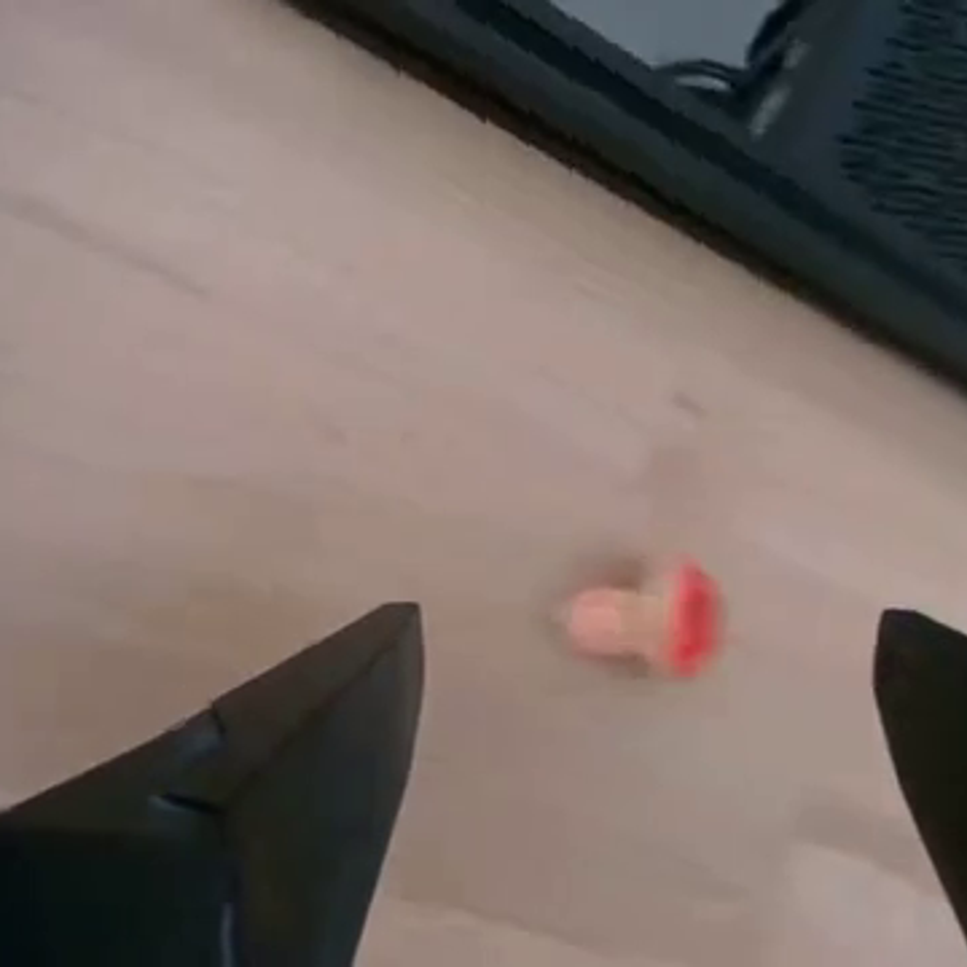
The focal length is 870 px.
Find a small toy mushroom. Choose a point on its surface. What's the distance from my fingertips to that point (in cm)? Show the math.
Where the fingertips would meet: at (666, 637), depth ≈ 10.9 cm
Small toy mushroom: at (646, 621), depth ≈ 19.2 cm
Forward = object depth - fingertip depth = 19.2 - 10.9 = 8.3 cm
Right of the fingertips ≈ 0.4 cm
Down from the fingertips ≈ 1.1 cm
Straight-line distance = √(forward² + right² + down²) = √(8.3² + 0.4² + 1.1²) = 8.4 cm
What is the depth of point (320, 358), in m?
0.179
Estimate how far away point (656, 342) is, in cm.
21.0
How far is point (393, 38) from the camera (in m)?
0.187
